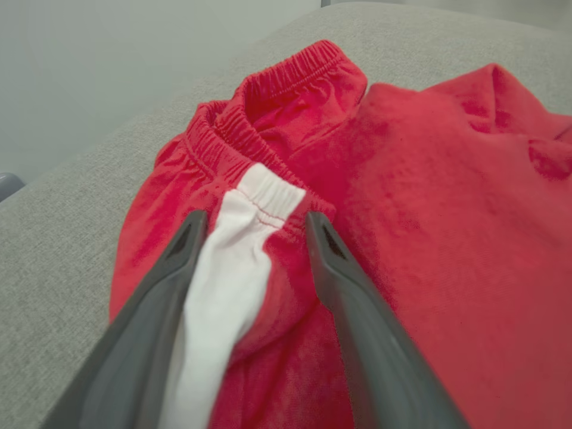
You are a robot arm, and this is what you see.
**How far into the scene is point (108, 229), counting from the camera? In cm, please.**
15.0 centimeters.

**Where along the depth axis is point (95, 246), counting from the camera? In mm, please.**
143 millimeters.

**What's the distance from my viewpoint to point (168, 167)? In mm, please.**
135 millimeters.

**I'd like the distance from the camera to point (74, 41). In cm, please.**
36.8 centimeters.

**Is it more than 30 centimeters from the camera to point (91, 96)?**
Yes.

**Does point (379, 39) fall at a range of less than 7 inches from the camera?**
No.

